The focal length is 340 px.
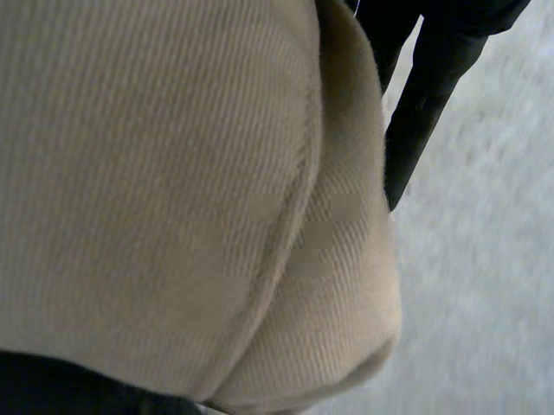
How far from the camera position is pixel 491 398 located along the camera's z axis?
1.580ft

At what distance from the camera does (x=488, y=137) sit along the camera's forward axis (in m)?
0.518

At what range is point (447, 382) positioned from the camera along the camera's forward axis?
47.7 cm

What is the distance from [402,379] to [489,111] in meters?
0.419

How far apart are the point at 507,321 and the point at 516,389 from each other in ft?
0.315

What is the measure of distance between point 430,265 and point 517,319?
154 mm

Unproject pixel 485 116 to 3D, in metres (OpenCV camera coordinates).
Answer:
(0.325, -0.137, 0.521)

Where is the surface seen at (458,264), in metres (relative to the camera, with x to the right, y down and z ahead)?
(0.269, 0.088, 0.494)

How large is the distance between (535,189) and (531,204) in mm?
24

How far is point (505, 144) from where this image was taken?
0.520 meters

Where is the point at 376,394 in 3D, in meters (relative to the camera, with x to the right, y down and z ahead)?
(0.142, 0.262, 0.466)

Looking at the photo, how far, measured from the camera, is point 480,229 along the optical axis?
503 millimetres

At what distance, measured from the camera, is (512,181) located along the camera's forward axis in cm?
51.5

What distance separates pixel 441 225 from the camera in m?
0.497

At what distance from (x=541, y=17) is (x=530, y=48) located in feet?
0.191

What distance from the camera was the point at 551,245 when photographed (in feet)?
1.680

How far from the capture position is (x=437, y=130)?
510 mm

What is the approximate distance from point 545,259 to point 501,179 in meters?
0.137
